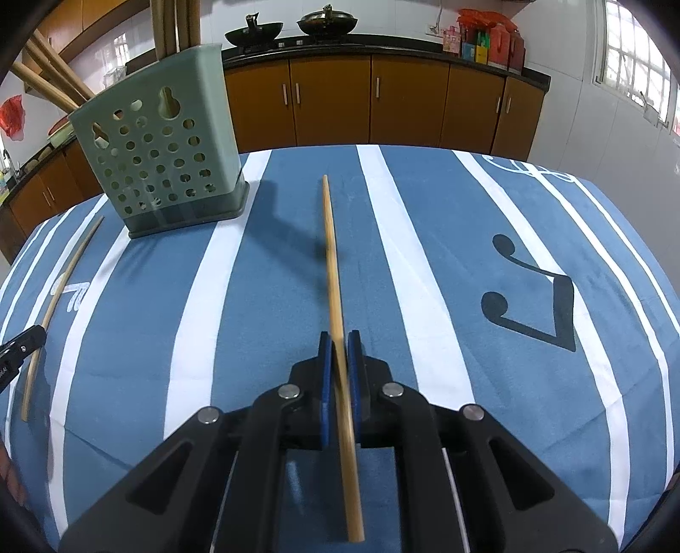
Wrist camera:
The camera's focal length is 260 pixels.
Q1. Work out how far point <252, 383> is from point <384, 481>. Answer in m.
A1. approx 0.078m

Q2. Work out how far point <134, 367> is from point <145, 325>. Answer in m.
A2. approx 0.031m

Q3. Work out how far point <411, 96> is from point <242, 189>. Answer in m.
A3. approx 1.267m

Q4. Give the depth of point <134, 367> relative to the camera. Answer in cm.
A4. Its depth is about 11.6cm.

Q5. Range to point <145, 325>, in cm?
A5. Estimated at 13.6cm.

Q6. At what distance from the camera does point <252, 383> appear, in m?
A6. 0.117m.

